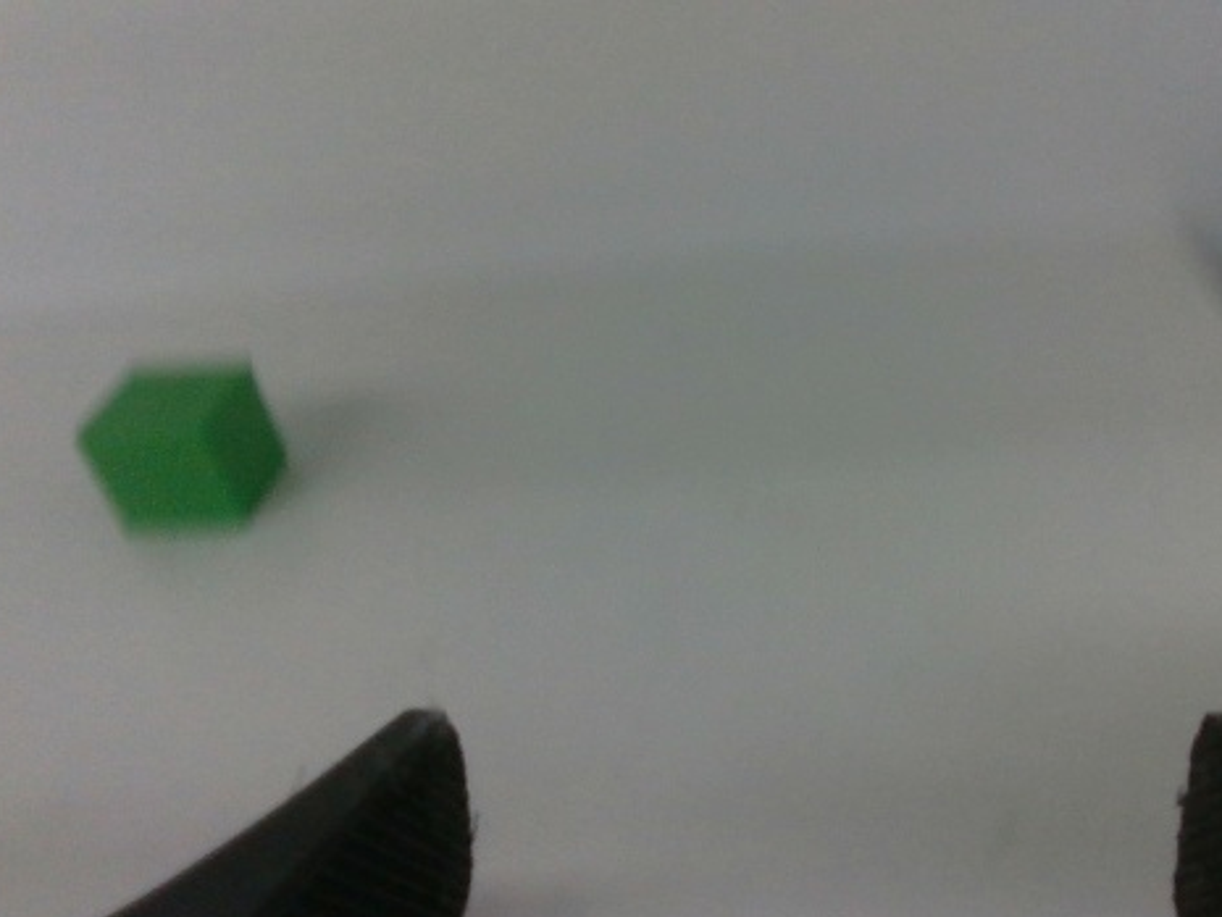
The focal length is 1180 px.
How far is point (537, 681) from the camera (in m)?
0.393
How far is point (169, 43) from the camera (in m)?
0.577
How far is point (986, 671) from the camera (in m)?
0.379
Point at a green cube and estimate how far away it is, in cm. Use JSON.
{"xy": [177, 442], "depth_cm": 44.9}
